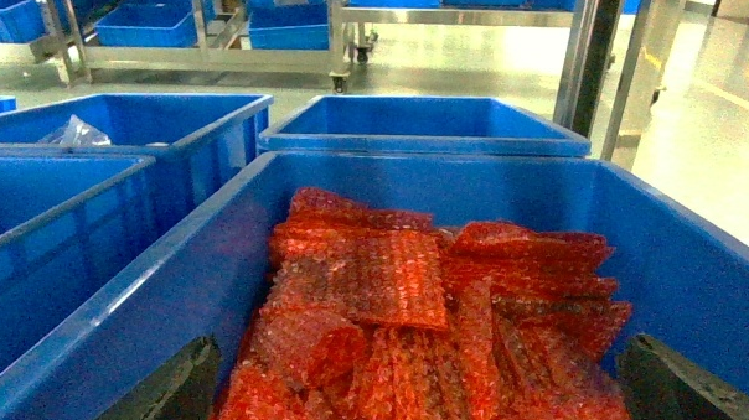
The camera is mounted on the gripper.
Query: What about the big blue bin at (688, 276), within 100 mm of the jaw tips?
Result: nope
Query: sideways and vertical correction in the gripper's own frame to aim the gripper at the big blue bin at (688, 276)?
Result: right by 201 mm; down by 119 mm
